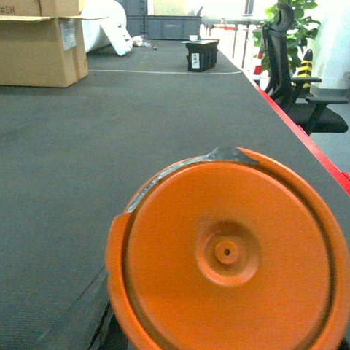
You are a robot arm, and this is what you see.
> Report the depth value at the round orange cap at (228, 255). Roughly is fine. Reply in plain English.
Along the camera's viewing axis, the round orange cap at (228, 255) is 7 cm out.
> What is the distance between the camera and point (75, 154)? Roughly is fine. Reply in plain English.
In this image, the depth of point (75, 154) is roughly 65 cm.
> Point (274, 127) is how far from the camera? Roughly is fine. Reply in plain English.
The distance between the lens and point (274, 127) is 85 cm.
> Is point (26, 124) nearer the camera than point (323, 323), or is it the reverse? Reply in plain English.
For point (26, 124) versus point (323, 323), closer to the camera is point (323, 323).
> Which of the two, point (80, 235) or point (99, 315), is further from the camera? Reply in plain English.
Between point (99, 315) and point (80, 235), the one that lies farther from the camera is point (80, 235).
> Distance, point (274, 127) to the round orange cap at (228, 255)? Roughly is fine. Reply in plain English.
Point (274, 127) and the round orange cap at (228, 255) sit about 84 cm from each other.
